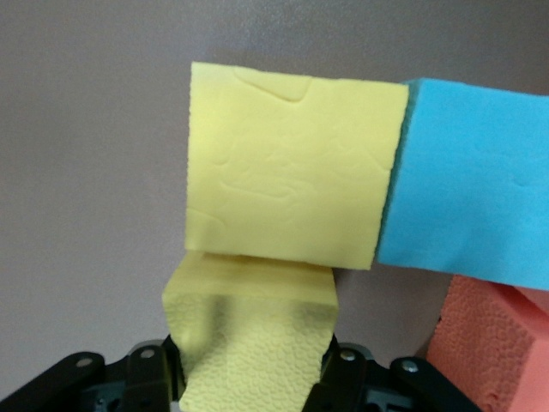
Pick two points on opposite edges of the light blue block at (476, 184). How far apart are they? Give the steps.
Actual span ≈ 5.9 cm
Endpoints: (462, 274), (491, 89)
Span in the image = sqrt((491 - 462)^2 + (274 - 89)^2) = 187 px
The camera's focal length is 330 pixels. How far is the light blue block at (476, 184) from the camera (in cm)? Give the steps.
Depth = focal length * actual span / span in the image = 330 * 5.9 / 187 = 10.4 cm
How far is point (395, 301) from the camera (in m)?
0.178
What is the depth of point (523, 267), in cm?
10.9
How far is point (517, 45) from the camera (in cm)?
13.9
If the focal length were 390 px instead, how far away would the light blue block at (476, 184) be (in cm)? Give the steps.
Depth = focal length * actual span / span in the image = 390 * 5.9 / 187 = 12.3 cm
